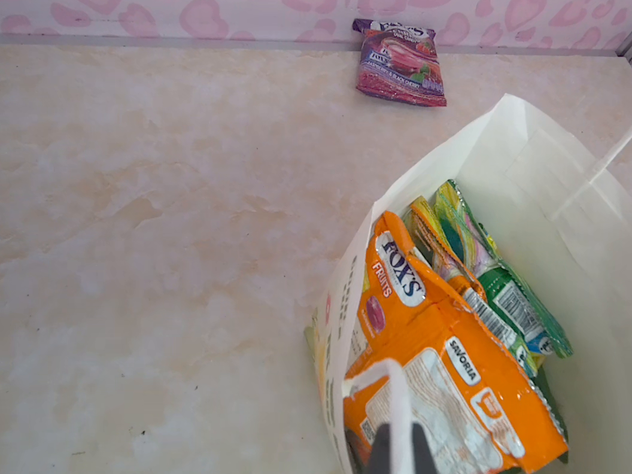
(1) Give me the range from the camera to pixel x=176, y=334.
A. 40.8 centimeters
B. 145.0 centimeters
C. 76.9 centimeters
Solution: A.
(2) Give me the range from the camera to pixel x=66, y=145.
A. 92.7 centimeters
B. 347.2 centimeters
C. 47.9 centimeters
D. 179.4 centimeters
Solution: C.
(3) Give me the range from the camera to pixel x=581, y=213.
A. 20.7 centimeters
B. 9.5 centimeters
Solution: A.
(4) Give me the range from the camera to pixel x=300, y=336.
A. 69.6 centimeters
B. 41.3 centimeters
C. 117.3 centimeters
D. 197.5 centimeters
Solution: B.
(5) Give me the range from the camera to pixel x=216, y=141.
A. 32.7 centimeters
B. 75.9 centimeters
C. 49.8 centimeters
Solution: C.
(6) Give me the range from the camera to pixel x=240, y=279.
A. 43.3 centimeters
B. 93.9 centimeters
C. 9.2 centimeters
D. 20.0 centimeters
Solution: A.
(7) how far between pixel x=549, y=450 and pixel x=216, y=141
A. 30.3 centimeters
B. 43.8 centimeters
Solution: B.
